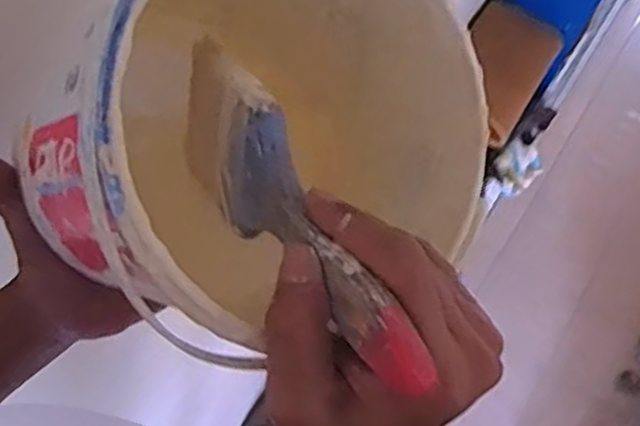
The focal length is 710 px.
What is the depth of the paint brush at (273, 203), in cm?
28.4
